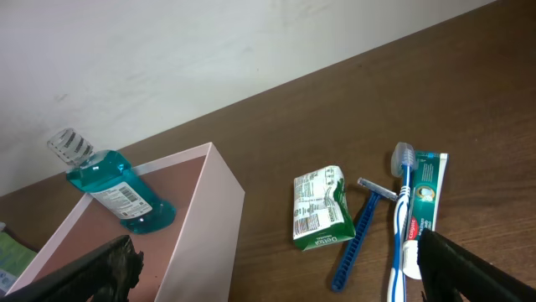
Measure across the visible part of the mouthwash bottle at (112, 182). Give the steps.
Actual size ~ 17.3 cm
Endpoints: (55, 135), (165, 226)
Size in pixels = sqrt((165 - 55)**2 + (226 - 135)**2) = 143 px
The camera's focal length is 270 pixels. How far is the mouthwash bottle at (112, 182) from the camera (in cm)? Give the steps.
Depth = focal length * actual size / size in pixels = 270 * 17.3 / 143 = 32.7 cm
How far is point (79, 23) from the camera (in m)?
0.543
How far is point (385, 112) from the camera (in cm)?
38.9
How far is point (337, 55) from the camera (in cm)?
57.9
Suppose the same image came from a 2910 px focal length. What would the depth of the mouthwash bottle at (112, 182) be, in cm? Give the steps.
Depth = focal length * actual size / size in pixels = 2910 * 17.3 / 143 = 352.0 cm
